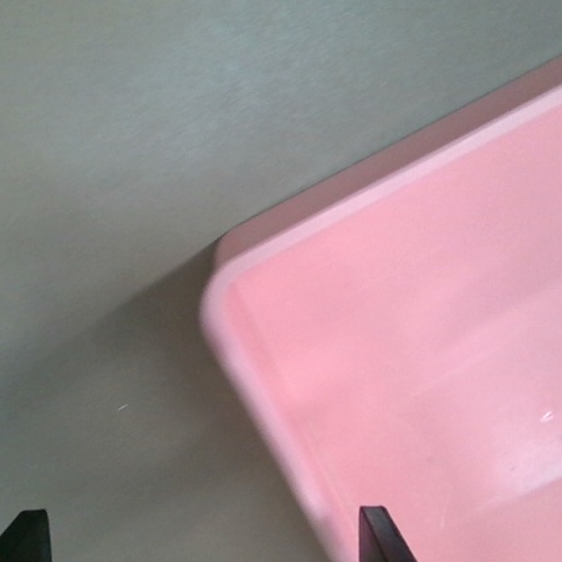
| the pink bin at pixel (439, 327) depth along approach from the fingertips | 7.8 centimetres |
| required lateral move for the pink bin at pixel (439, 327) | right |
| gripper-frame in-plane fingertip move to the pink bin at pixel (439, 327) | right by 10.2 centimetres, up by 5.0 centimetres |
